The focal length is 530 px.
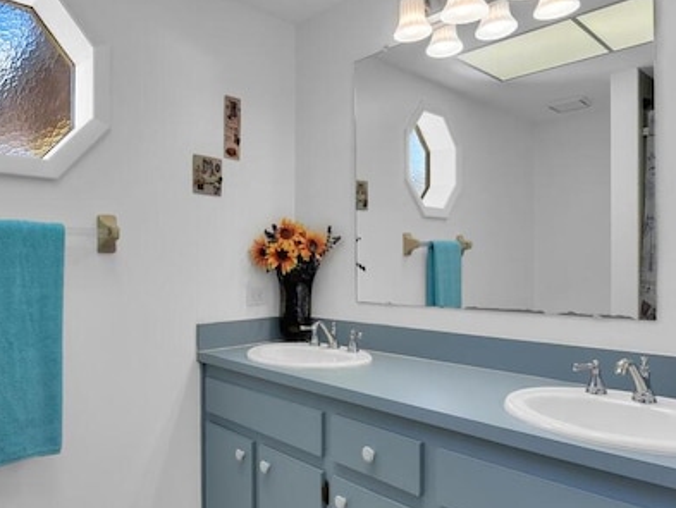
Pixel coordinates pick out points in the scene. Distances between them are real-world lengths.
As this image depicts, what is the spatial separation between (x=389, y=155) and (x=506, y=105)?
1.62 ft

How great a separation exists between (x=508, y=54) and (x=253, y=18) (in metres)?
1.14

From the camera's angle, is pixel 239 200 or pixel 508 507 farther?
pixel 239 200

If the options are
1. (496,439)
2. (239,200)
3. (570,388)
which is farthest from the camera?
(239,200)

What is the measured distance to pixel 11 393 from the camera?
1.52 meters

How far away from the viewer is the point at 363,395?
153 cm

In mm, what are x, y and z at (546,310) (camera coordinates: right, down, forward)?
(651, 185, 1812)

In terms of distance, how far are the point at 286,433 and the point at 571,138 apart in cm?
132

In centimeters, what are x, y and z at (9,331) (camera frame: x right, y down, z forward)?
(-102, 24, 153)

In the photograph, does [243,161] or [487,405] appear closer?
[487,405]

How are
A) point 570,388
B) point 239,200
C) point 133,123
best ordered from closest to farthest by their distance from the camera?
point 570,388 → point 133,123 → point 239,200

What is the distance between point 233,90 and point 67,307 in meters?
1.17

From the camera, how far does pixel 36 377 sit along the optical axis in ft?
5.18

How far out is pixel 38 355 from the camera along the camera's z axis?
1.59 m

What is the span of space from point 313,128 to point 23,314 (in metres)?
1.51

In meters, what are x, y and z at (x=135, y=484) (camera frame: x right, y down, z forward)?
(-0.77, 0.88, 1.92)

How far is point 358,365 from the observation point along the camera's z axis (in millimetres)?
1920

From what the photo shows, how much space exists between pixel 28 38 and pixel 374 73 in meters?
1.34

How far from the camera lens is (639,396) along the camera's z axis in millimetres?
1479

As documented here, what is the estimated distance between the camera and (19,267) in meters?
1.55

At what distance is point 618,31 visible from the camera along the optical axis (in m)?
1.70

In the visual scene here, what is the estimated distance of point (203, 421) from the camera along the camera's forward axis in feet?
7.08

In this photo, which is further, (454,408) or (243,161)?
(243,161)
